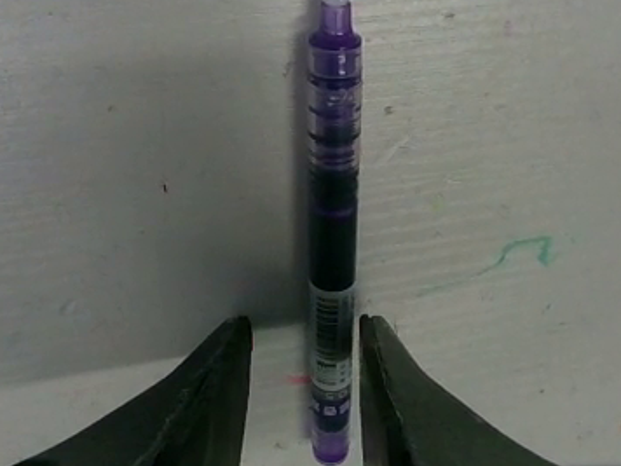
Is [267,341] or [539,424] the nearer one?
[267,341]

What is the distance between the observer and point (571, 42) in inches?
5.16

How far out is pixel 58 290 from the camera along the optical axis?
5.43 inches

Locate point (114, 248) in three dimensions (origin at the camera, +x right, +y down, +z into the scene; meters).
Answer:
(-0.038, 0.003, 0.135)

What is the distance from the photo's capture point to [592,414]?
205 mm

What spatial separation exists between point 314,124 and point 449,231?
0.150ft

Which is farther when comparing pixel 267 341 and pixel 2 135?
pixel 267 341

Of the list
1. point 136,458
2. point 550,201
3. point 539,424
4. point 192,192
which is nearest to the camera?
point 136,458

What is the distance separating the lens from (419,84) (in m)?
0.129

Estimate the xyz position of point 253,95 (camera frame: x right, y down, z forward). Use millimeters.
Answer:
(-10, -25, 123)

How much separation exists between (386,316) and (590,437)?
0.320 ft

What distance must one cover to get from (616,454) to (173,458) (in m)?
0.191

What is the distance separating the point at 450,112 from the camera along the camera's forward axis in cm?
13.4

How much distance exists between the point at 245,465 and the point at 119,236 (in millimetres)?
79

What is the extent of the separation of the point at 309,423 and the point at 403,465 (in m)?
0.103

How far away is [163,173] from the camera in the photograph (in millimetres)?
128

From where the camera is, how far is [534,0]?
4.89 inches

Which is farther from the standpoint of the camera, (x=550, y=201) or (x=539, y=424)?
(x=539, y=424)

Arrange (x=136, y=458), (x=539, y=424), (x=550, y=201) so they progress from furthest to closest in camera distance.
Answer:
(x=539, y=424), (x=550, y=201), (x=136, y=458)

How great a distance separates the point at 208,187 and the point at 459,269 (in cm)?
6.3

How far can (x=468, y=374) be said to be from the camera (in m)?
0.181

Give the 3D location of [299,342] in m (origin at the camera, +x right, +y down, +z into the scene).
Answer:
(-0.002, 0.026, 0.160)

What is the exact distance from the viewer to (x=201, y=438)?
91mm
